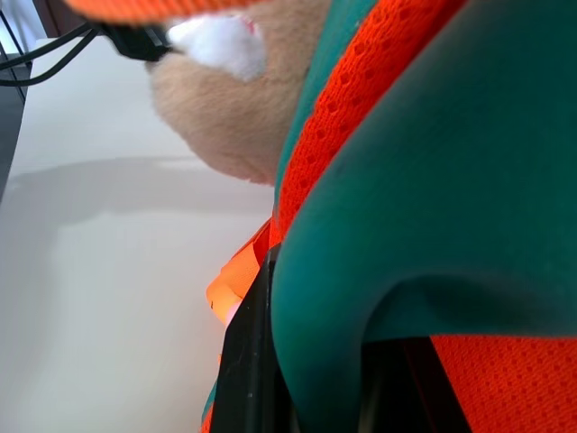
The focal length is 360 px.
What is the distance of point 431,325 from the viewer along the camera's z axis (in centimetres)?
6.3

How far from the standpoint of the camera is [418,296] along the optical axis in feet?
0.199

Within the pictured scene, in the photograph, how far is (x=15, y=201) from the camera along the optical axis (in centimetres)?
30.5

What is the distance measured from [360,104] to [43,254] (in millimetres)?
291

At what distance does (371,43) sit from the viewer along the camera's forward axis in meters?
0.058

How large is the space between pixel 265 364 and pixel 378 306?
0.069ft

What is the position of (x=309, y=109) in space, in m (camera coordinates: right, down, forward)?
(0.005, -0.020, 0.067)

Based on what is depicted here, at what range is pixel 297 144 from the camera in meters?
0.068

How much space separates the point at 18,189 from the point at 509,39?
0.380m

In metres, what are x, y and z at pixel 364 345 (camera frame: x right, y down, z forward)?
(0.014, 0.023, 0.062)

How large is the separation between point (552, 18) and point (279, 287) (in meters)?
0.053

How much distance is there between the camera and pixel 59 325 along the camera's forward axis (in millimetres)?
233

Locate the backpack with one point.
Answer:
(433, 225)

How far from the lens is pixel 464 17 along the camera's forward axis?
0.157ft

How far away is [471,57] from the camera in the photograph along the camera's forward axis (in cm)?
4.8
